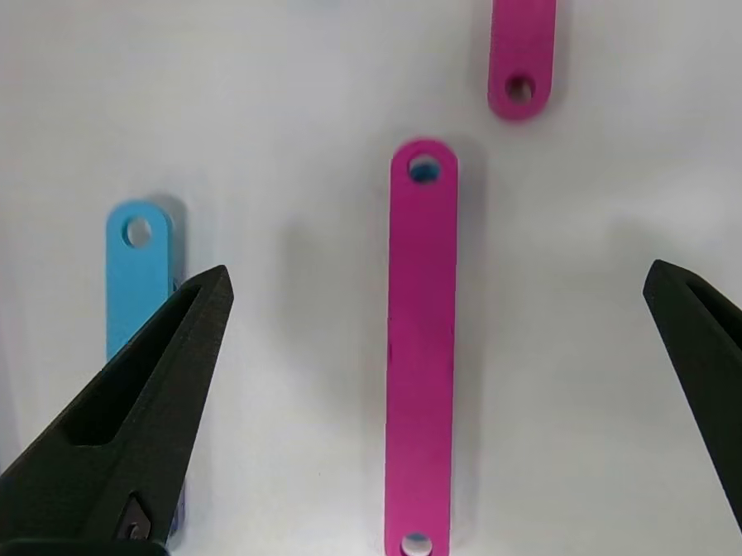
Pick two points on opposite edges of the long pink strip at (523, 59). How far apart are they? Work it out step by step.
True size ≈ 1.8 cm
Edges: (489, 58), (552, 61)
Size in the image = √((552 - 489)² + (61 - 58)²) = 63 px
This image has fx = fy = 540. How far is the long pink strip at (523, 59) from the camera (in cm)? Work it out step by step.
Distance = focal length × true size / size in the image = 540 × 1.8 / 63 = 15.4 cm
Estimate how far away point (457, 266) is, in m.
0.17
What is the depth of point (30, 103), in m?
0.18
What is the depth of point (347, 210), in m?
0.17
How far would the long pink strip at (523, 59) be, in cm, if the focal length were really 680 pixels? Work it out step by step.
Distance = focal length × true size / size in the image = 680 × 1.8 / 63 = 19.4 cm
